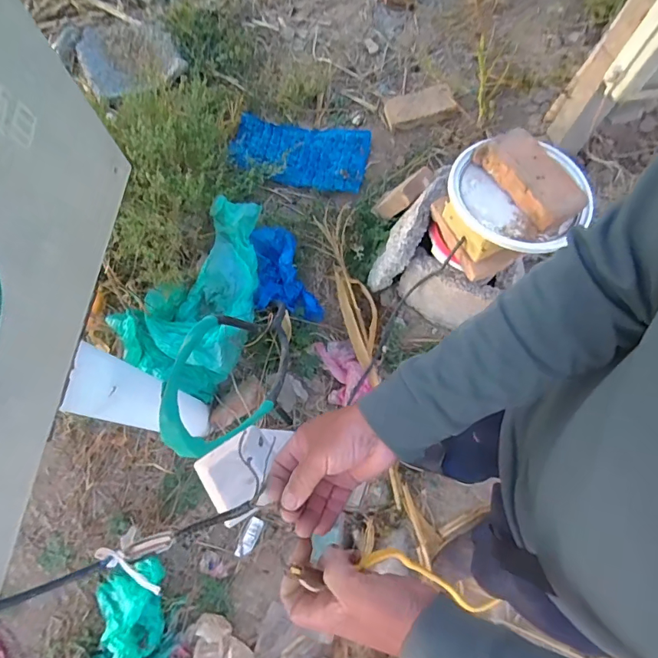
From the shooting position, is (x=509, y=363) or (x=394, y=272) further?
(x=394, y=272)

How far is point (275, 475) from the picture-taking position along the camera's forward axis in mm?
430

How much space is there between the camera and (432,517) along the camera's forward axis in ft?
3.77

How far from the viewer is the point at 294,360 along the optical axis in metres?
1.22

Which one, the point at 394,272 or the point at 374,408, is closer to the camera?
the point at 374,408

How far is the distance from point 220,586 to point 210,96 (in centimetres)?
139.2

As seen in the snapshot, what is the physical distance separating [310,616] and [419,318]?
0.97 m

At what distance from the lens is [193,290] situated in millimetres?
1199

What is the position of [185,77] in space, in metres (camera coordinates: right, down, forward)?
(-0.457, -0.798, 1.398)

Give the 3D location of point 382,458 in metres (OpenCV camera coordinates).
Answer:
(0.048, 0.118, 0.399)

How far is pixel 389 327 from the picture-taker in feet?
4.10

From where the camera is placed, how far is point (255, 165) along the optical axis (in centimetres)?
125.5

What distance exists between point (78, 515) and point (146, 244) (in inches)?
27.14

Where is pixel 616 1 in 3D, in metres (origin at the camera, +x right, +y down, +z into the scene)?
(0.779, -0.889, 1.195)

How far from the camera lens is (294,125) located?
1386 millimetres

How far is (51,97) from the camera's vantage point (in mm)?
466

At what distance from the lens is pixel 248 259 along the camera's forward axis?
1237 millimetres

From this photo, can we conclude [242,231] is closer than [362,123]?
Yes

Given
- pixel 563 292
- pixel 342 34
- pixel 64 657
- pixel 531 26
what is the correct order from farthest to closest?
pixel 342 34, pixel 531 26, pixel 64 657, pixel 563 292

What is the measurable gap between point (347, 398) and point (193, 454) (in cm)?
58.4

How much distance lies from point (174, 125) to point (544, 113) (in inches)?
41.34

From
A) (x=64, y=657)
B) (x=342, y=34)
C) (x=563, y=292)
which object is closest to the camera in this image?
(x=563, y=292)

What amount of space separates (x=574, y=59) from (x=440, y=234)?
2.243 feet
